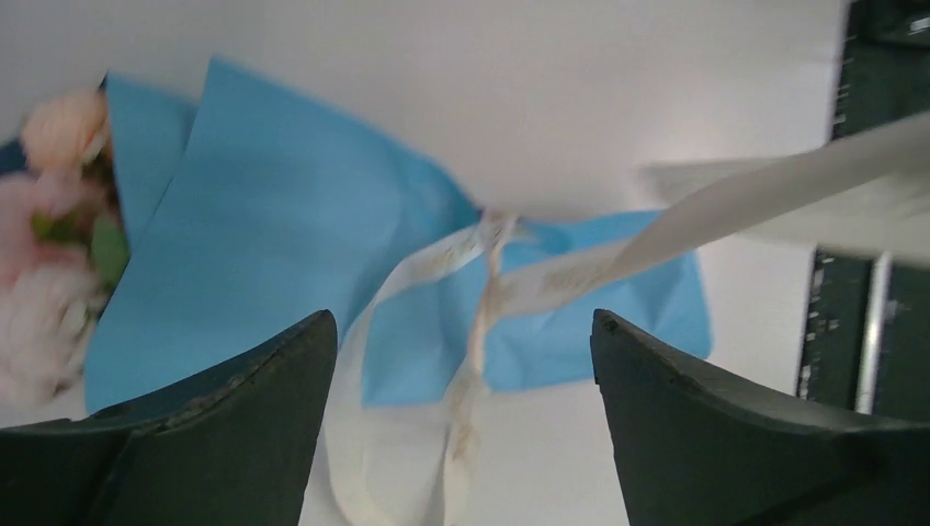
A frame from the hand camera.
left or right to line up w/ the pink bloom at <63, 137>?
left

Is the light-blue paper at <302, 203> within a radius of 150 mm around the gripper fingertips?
no

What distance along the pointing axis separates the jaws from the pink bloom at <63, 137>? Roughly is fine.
approx. 18 cm

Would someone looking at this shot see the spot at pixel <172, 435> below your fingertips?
yes

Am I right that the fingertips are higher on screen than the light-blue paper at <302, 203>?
no

